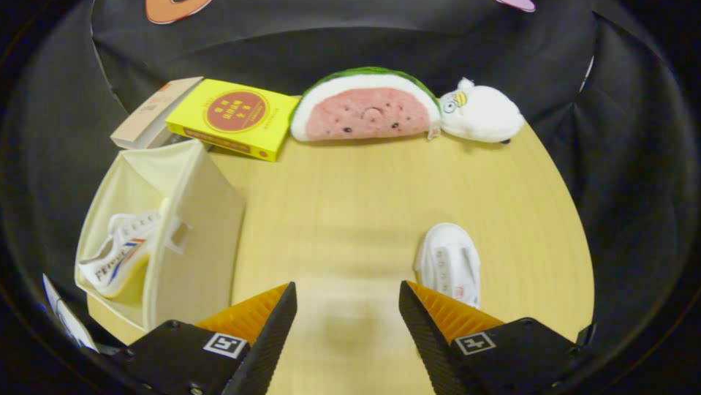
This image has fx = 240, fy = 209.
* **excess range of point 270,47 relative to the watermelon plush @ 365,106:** 12.5cm
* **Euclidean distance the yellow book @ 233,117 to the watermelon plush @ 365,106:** 26.7cm
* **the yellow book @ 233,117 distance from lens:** 41.1cm
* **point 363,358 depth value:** 23.8cm
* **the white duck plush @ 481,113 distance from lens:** 39.1cm
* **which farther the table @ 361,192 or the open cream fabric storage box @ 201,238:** The table
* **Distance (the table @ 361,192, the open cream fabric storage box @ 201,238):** 26.6cm
